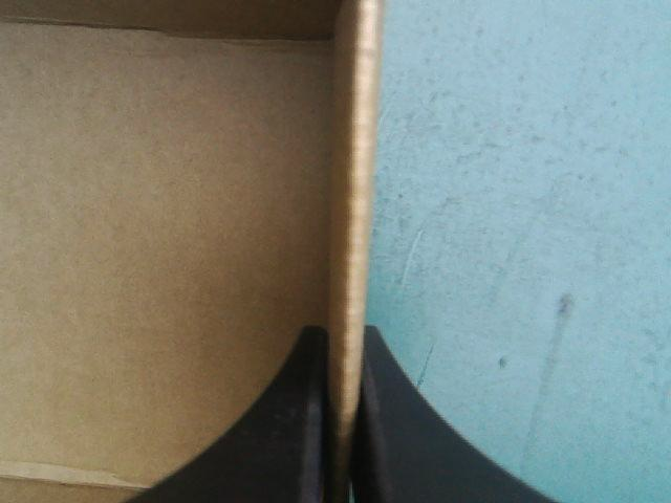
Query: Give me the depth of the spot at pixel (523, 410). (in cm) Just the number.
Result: 23.0
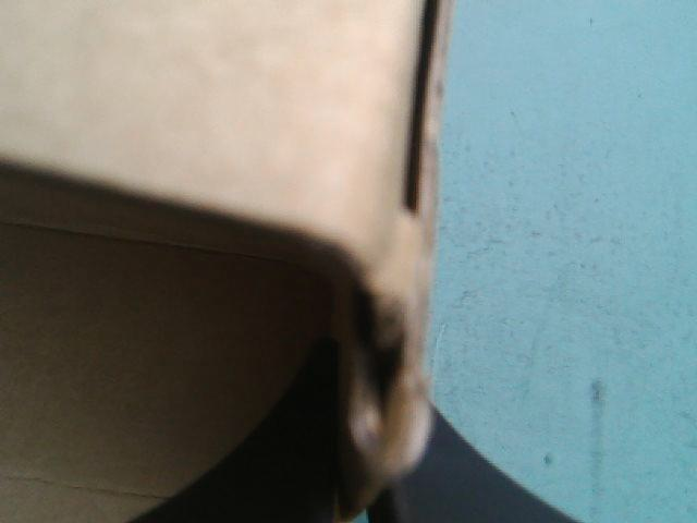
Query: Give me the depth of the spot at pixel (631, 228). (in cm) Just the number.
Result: 27.2
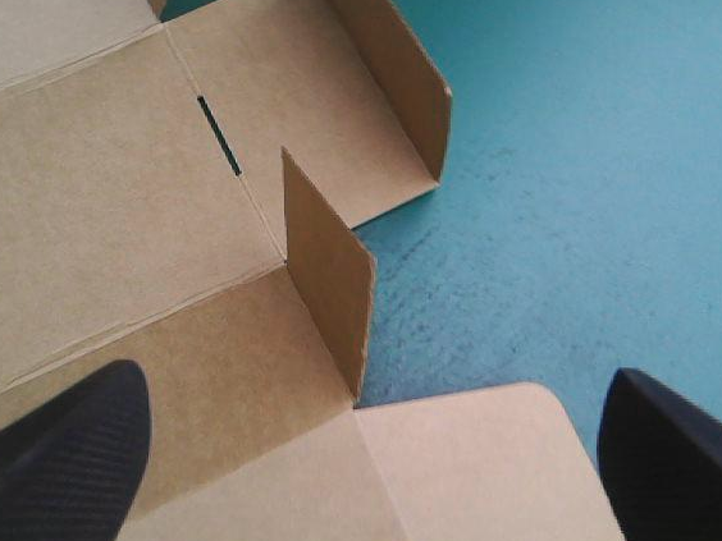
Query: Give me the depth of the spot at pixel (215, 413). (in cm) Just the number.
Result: 33.2
